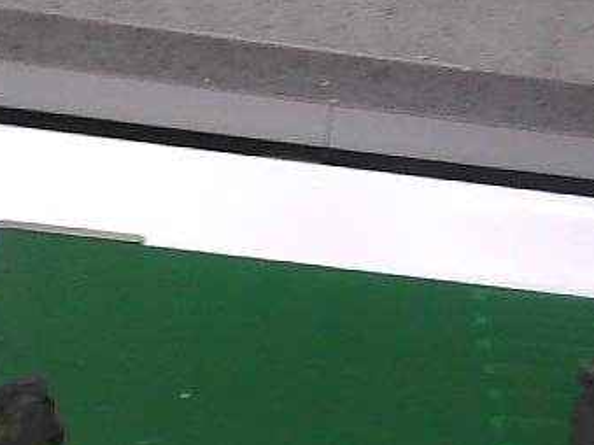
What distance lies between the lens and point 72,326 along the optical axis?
0.403 metres

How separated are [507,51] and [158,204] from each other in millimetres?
250

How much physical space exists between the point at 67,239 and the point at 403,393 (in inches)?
7.31

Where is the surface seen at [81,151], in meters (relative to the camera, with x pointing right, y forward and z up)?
(-0.148, 0.598, 0.049)

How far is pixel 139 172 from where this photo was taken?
23.17 inches

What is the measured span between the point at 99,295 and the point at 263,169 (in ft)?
0.706

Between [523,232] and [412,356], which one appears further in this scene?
[523,232]

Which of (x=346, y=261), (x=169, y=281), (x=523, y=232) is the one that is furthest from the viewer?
(x=523, y=232)

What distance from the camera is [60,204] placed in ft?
1.827

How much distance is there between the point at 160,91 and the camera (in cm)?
58.9

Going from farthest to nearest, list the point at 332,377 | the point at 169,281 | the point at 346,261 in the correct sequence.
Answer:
the point at 346,261, the point at 169,281, the point at 332,377

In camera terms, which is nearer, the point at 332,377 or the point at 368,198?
the point at 332,377

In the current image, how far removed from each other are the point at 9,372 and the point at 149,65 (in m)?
0.252

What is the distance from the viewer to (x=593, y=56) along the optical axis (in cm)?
57.5

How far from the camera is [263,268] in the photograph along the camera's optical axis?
44.3cm

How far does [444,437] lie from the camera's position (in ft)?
1.242

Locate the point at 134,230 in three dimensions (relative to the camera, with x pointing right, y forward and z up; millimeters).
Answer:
(-103, 547, -5)

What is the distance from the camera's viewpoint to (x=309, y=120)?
598 mm

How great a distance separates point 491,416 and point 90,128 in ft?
1.178

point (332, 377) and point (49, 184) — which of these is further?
point (49, 184)

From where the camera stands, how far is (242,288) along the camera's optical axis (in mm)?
431

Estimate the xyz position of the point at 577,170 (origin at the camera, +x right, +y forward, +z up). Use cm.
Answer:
(19.9, 61.0, 3.7)

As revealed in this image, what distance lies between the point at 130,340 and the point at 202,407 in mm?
49
